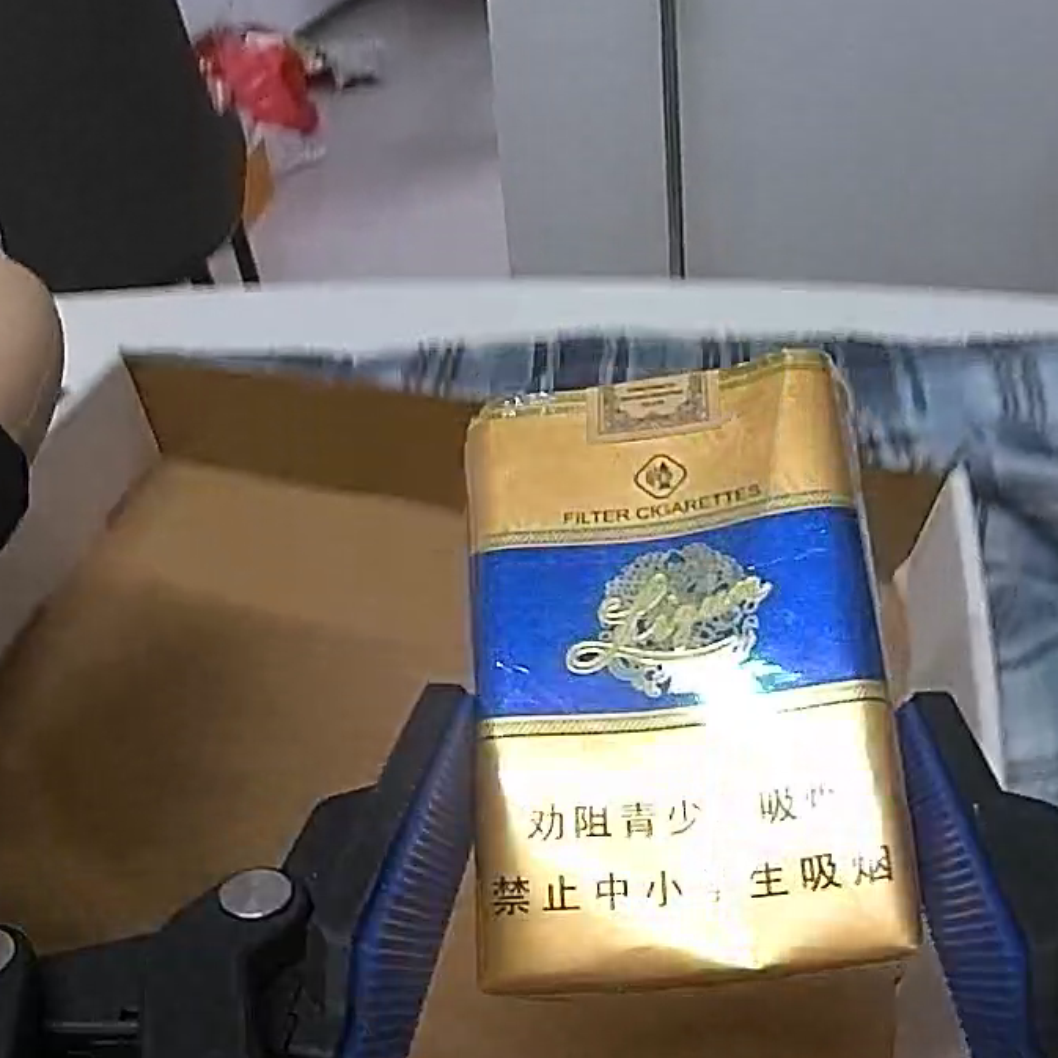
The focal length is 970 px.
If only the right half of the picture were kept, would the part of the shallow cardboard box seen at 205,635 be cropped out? yes
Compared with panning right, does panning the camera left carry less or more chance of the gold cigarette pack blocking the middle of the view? less
